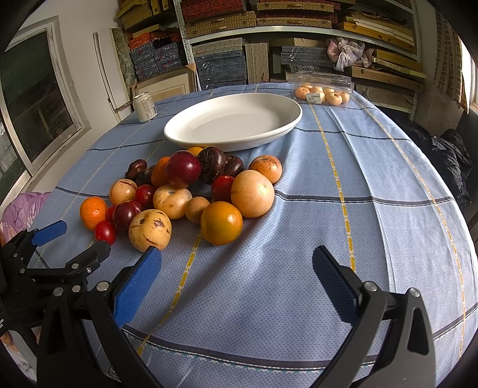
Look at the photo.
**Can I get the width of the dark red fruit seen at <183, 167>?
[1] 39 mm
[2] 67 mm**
[1]

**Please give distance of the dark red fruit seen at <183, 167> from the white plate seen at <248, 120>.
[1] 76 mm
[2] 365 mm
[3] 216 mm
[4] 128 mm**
[3]

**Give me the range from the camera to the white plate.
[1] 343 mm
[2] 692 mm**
[1]

